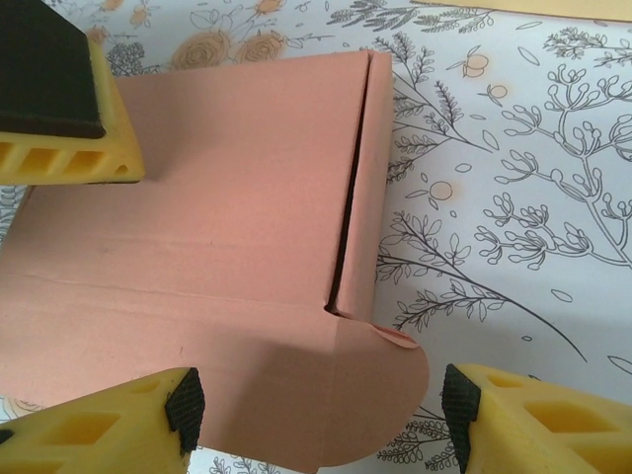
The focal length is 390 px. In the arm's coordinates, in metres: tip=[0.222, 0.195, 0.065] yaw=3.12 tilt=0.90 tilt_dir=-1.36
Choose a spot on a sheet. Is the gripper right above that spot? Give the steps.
Sheet: at (506, 261)
Spot straight below the gripper: (323, 383)
Gap right in the picture ≈ 0.057 m
Gap up in the picture ≈ 0.043 m
Picture right, in the arm's axes = (cos(yaw), sin(yaw)) = (cos(3.12), sin(3.12)) = (-1.000, 0.022)
Picture up, in the arm's axes = (-sin(yaw), cos(yaw)) = (-0.022, -1.000)
Move = gap right × picture right + gap up × picture up = 0.057 × (-1.000, 0.022) + 0.043 × (-0.022, -1.000) = (-0.058, -0.042) m
Goal = tip + move = (0.222, 0.195) + (-0.058, -0.042) = (0.164, 0.153) m
Distance to move = √((-0.058)² + (-0.042)²) = 0.072 m
Lined up (within 0.02 m)? 0.072 ≥ 0.02, so no
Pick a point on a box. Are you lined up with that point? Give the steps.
Box: at (227, 266)
Spot straight below the gripper: (323, 383)
Gap right in the picture ≈ -0.029 m
Gap up in the picture ≈ 0.033 m
Picture right, in the arm's axes = (cos(yaw), sin(yaw)) = (cos(3.12), sin(3.12)) = (-1.000, 0.022)
Picture up, in the arm's axes = (-sin(yaw), cos(yaw)) = (-0.022, -1.000)
Move = gap right × picture right + gap up × picture up = -0.029 × (-1.000, 0.022) + 0.033 × (-0.022, -1.000) = (0.028, -0.034) m
Goal = tip + move = (0.222, 0.195) + (0.028, -0.034) = (0.250, 0.161) m
Distance to move = √(0.028² + (-0.034)²) = 0.044 m
Lined up (within 0.02 m)? 0.044 ≥ 0.02, so no
